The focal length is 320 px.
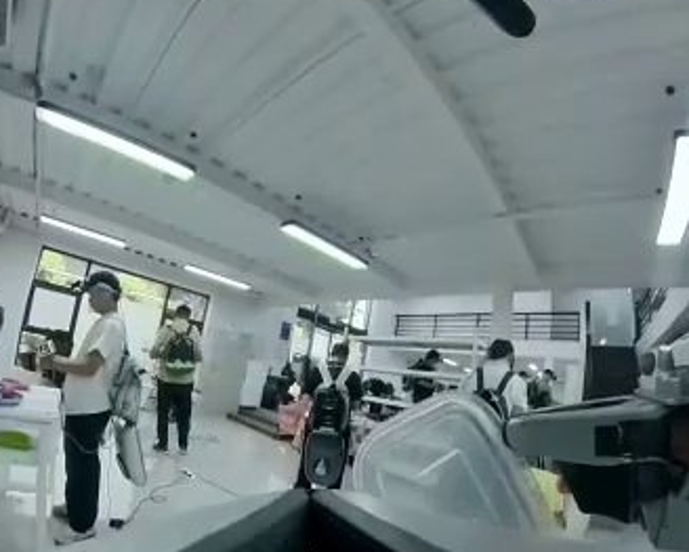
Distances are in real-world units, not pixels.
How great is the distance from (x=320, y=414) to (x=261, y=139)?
225.8 centimetres

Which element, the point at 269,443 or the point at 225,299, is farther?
the point at 225,299

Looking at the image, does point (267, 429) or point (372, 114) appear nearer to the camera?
point (372, 114)

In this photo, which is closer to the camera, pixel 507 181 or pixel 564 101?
pixel 564 101

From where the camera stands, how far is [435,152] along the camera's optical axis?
233.9cm

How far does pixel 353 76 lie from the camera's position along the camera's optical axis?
179.7 centimetres

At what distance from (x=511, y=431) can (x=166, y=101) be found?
2632mm

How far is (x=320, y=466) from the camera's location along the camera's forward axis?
2241 mm

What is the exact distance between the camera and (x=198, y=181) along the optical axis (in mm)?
2639

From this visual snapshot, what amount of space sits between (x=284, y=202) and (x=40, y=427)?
2836mm

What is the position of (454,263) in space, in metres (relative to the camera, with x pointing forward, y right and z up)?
(4.023, 1.402, 0.180)

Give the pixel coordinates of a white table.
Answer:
[3, 420]

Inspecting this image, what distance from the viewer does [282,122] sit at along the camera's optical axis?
7.233ft

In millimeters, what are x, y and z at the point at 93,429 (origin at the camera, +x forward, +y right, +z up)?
(1220, -1309, -767)

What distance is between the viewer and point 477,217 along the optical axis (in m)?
3.033

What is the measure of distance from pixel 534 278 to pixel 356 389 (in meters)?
2.650

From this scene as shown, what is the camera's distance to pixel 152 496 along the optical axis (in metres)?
1.739

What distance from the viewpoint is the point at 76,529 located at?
98.3cm
